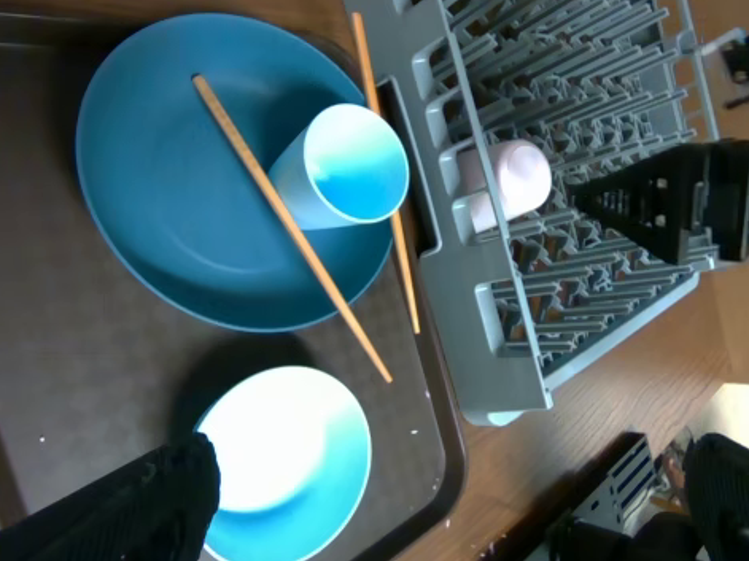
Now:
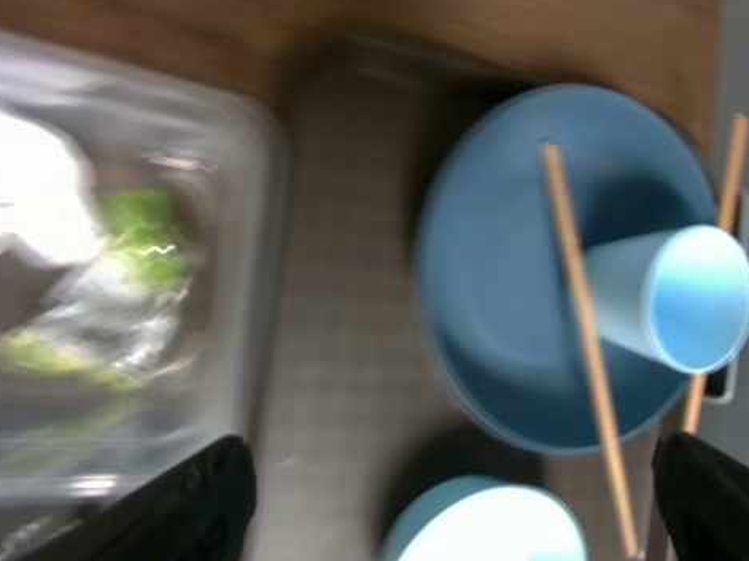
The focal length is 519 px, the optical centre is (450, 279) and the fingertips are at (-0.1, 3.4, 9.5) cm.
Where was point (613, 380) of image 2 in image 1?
[326, 260]
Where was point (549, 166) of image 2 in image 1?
[205, 96]
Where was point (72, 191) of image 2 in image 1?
out of view
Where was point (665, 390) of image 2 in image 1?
[377, 252]
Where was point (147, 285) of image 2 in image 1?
out of view
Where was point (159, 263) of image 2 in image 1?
out of view
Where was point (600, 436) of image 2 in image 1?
[333, 304]
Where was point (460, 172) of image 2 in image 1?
[106, 118]
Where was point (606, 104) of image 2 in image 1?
[232, 27]
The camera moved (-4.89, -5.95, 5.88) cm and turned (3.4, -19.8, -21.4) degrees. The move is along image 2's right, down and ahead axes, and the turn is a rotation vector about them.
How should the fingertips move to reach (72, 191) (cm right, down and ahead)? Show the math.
Same point in image 1: out of view, so can't triangulate
Estimated depth: about 21.6 cm
Right of the camera: about -16.0 cm
Down from the camera: about -3.7 cm
Offset = (right, down, depth) - fingertips = (-16.0, -3.7, 21.6) - (-0.1, 3.4, 9.5) = (-15.9, -7.1, 12.1) cm
Between the fingers? no
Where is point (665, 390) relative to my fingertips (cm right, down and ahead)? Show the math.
Same point in image 1: (377, 252)
Lens distortion: small
Corrected for the turn = (377, 252) rotated by (-3.4, 19.8, 21.4) degrees = (564, 291)
Shift in x = 564 - 665 = -101 px
Pixels from centre = 564 - 450 = 114 px
Depth = (focal length * move right - pixels from centre * move ahead) / shift = (519 * (-4.89) - 114 * 5.88) / (-101) = (-2537.91 - 670.32) / (-101) = -3208.23 / (-101) = 31.8 cm
Right of the camera: about 13.3 cm
Down from the camera: about 6.9 cm
Offset = (right, down, depth) - fingertips = (13.3, 6.9, 31.8) - (-0.1, 3.4, 9.5) = (13.4, 3.5, 22.3) cm
Between the fingers? no
